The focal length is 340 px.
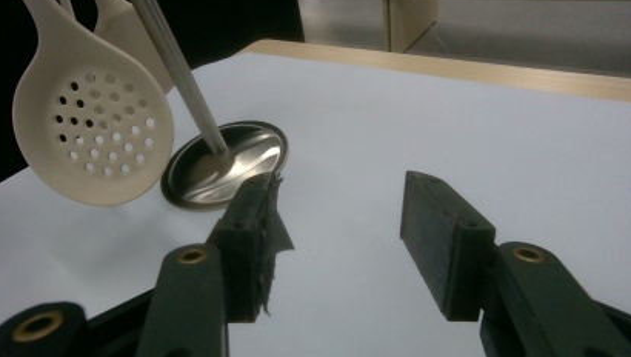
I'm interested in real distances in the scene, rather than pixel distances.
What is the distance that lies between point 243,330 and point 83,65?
20.2cm

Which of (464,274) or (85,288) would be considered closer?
(464,274)

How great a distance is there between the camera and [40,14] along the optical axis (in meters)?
0.18

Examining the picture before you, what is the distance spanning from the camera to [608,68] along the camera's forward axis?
1347mm

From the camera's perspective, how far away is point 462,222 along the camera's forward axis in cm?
7.2

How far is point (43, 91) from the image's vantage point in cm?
20.3

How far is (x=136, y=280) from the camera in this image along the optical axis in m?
0.28

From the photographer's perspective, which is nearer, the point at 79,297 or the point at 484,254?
the point at 484,254

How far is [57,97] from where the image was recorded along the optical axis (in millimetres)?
207

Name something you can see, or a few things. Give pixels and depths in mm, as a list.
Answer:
- perforated cream skimmer (93,136): 217 mm
- white table (447,122): 349 mm
- metal rod (176,76): 292 mm

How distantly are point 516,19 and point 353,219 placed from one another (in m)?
2.08

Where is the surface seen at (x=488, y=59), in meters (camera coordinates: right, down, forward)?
(0.820, -0.566, 1.585)

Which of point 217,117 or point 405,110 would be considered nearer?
point 405,110

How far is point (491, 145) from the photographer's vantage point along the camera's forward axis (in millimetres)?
313

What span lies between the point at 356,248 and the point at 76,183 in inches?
7.98

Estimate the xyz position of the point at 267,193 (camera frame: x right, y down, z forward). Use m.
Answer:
(-0.013, 0.004, 0.092)

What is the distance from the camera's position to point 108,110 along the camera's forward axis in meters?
0.21

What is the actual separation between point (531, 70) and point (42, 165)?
0.51m
